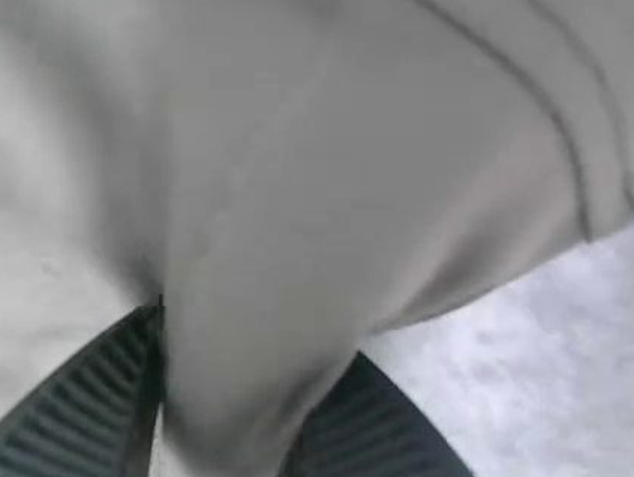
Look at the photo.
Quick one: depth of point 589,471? That's 220 mm.
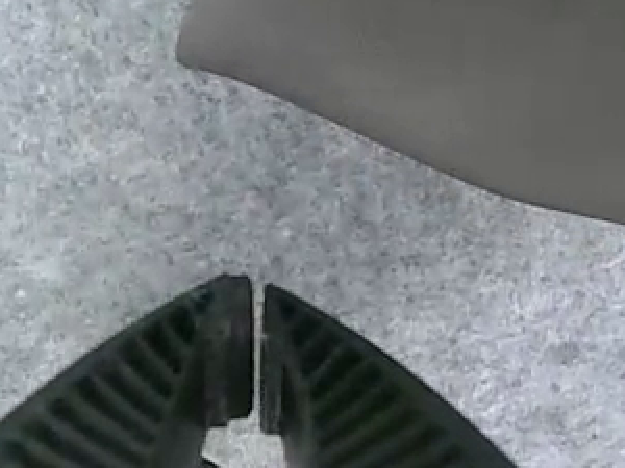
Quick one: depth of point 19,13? That's 214 mm.
